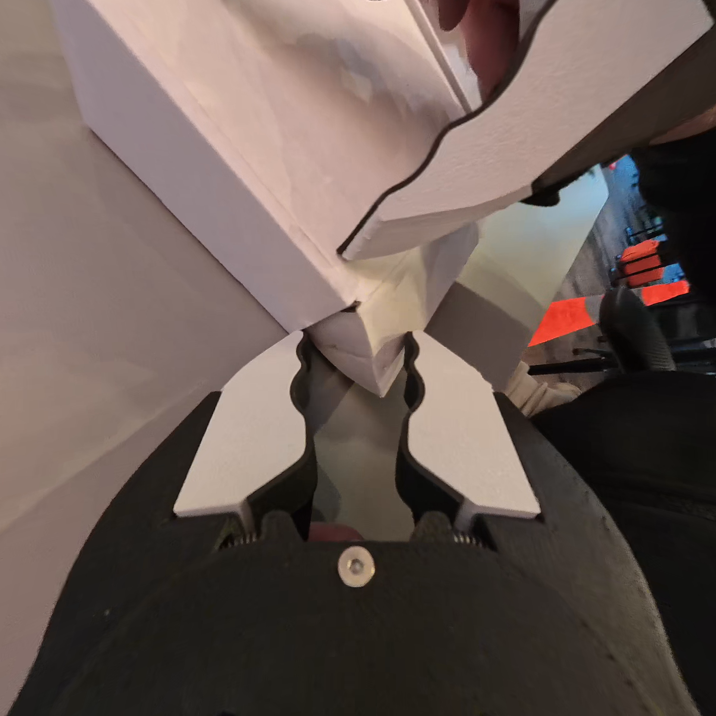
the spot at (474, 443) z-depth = 7.5 cm.
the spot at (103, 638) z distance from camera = 4.4 cm.
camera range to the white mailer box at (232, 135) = 8.6 cm.
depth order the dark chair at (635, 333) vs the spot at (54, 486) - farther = The dark chair at (635, 333).
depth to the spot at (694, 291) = 24.3 cm.
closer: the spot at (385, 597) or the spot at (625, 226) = The spot at (385, 597).
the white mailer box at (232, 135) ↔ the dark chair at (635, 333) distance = 34.4 cm.
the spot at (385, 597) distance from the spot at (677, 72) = 11.8 cm.
